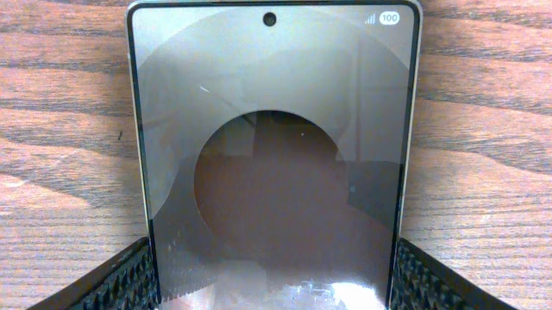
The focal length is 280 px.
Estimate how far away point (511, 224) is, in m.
0.09
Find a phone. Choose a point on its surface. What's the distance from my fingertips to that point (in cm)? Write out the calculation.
Where the fingertips would meet: at (275, 254), depth ≈ 9.5 cm
Phone: at (274, 80), depth ≈ 7.9 cm
Forward = object depth - fingertip depth = 7.9 - 9.5 = -1.6 cm
Right of the fingertips ≈ 0.0 cm
Down from the fingertips ≈ -5.5 cm
Distance = sqrt(forward^2 + right^2 + down^2) = sqrt((-1.6)^2 + 0.0^2 + (-5.5)^2) = 5.7 cm
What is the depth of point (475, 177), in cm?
9.0
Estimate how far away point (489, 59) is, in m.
0.08
